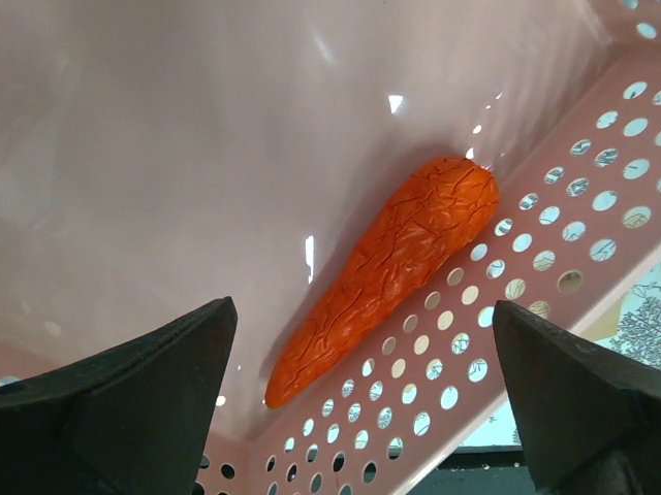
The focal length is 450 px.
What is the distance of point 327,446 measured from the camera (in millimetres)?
195

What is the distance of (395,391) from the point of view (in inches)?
7.09

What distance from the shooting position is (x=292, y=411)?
0.226 metres

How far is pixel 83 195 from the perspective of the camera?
0.185 meters

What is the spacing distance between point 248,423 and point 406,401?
100 mm

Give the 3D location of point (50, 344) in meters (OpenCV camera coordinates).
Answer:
(-0.125, 0.044, 0.209)

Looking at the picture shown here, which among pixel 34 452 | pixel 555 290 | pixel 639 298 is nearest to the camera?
pixel 34 452

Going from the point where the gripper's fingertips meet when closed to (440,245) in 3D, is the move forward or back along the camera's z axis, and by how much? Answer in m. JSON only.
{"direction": "forward", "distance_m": 0.024}

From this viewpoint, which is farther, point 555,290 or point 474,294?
point 474,294

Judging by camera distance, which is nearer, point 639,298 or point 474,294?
point 474,294

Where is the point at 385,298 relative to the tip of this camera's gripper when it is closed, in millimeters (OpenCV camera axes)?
(12, 1, 36)

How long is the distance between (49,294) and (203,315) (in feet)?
0.369

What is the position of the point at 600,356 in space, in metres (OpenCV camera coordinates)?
(0.058, 0.023, 0.089)

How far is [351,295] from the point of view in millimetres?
190

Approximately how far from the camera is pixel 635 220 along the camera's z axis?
5.33 inches

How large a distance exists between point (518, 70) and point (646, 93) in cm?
4.9

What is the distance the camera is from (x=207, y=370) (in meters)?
0.126

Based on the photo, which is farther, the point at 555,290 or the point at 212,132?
the point at 212,132

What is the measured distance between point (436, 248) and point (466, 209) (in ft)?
0.062

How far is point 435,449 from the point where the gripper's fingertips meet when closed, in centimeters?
5.7

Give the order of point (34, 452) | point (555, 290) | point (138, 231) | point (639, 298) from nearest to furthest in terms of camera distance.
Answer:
point (34, 452), point (555, 290), point (138, 231), point (639, 298)

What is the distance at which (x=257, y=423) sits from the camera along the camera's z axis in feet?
0.772

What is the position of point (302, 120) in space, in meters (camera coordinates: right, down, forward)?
(-0.011, -0.051, 0.181)

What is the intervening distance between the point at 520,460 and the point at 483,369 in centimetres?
18.1

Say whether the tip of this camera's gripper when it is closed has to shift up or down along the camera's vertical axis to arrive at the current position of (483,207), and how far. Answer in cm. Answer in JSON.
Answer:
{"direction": "up", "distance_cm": 3.6}

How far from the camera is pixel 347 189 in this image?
195mm

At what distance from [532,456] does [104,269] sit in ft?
0.586
